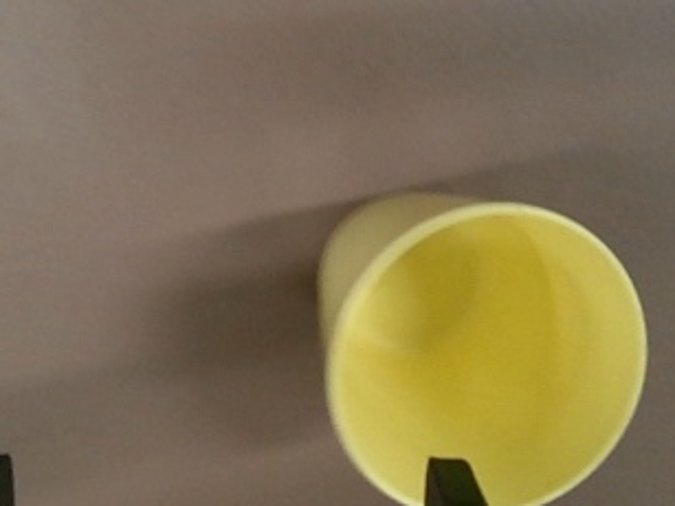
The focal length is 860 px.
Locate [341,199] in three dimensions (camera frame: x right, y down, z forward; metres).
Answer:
(0.001, -0.017, 0.268)

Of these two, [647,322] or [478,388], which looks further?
[647,322]

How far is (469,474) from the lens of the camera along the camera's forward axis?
149 millimetres

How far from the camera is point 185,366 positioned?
27.2cm

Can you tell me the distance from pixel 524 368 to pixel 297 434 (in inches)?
3.11

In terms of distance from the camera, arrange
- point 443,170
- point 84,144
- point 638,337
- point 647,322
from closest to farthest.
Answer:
point 638,337 → point 84,144 → point 443,170 → point 647,322

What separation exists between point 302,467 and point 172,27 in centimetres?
14.8

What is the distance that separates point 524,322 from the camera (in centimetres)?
25.8

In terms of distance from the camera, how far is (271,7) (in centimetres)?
25.2

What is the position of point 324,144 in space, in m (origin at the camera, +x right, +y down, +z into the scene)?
(-0.004, -0.034, 0.264)

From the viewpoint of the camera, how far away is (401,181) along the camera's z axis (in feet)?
0.888

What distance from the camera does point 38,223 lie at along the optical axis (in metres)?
0.254

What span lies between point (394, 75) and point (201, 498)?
0.493 feet

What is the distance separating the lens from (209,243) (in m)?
0.265

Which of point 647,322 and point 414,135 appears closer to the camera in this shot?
point 414,135

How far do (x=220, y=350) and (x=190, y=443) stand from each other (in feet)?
0.107

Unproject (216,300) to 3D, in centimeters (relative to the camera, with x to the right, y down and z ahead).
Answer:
(-3.8, 1.5, 26.9)

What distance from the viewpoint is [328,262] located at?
25.5cm

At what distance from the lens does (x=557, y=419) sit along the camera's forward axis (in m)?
0.225

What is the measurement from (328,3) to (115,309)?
0.377 feet

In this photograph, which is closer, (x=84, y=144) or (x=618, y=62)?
(x=84, y=144)

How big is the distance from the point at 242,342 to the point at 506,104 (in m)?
0.112

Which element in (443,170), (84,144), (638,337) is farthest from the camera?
(443,170)
